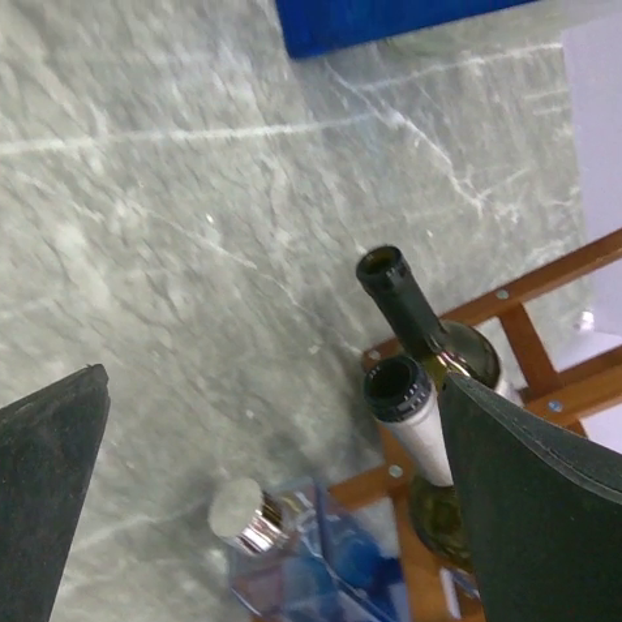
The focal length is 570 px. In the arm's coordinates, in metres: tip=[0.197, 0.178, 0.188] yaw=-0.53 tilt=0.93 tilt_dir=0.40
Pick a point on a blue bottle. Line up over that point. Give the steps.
Blue bottle: pixel (316, 577)
Spot straight below the gripper: (60, 299)
Gap right in the image ≈ 0.110 m
Gap up in the image ≈ -0.165 m
Image right, in the arm's axes = (cos(yaw), sin(yaw)) = (cos(-0.53), sin(-0.53)) = (0.863, -0.506)
Image up, in the arm's axes = (-sin(yaw), cos(yaw)) = (0.506, 0.863)
Move = gap right × image right + gap up × image up = 0.110 × (0.863, -0.506) + (-0.165) × (0.506, 0.863) = (0.011, -0.198) m
New position = tip + move = (0.197, 0.178) + (0.011, -0.198) = (0.208, -0.020) m
Length of the move = √(0.011² + (-0.198)²) = 0.198 m
Already lined up (within 0.02 m)? 0.198 ≥ 0.02, so no
